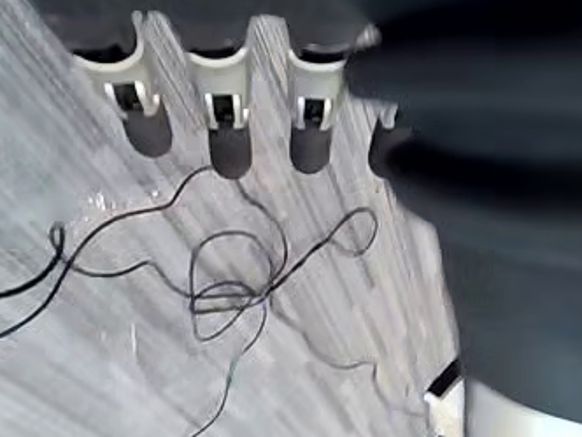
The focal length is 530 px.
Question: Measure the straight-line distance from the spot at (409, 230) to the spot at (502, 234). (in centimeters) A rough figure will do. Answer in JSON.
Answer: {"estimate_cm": 112}

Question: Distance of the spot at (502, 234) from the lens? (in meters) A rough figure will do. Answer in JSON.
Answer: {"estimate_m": 0.06}

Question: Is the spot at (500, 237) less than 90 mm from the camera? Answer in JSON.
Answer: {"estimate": true}

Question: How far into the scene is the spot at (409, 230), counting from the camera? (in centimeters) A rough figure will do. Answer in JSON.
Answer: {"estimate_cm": 116}

